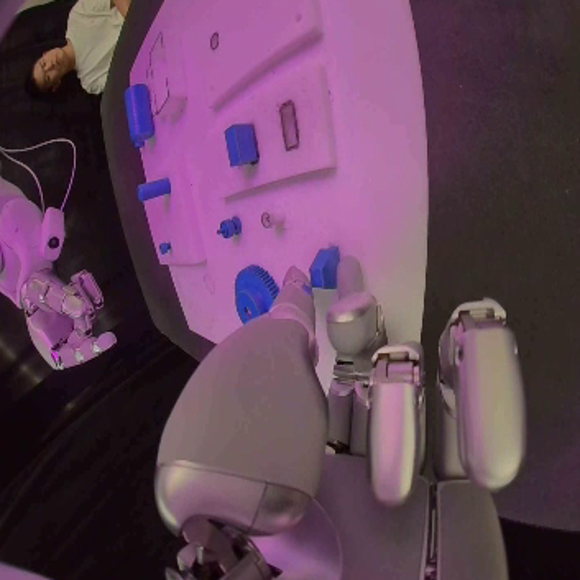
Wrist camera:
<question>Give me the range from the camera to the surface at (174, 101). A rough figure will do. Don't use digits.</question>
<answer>Nineteen centimetres.</answer>
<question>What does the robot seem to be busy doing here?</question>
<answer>Picking up and placing small parts</answer>
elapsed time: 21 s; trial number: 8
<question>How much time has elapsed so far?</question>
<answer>21 s</answer>
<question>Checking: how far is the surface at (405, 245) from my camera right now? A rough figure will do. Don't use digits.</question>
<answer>Twelve centimetres.</answer>
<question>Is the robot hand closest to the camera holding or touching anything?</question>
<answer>Yes, it seems to have a small blue block at its fingertips.</answer>
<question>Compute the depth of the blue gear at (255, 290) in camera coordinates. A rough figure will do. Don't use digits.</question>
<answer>Twenty centimetres.</answer>
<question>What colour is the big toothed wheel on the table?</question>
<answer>The big toothed wheel is blue.</answer>
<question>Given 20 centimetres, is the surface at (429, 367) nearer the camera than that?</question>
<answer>Yes.</answer>
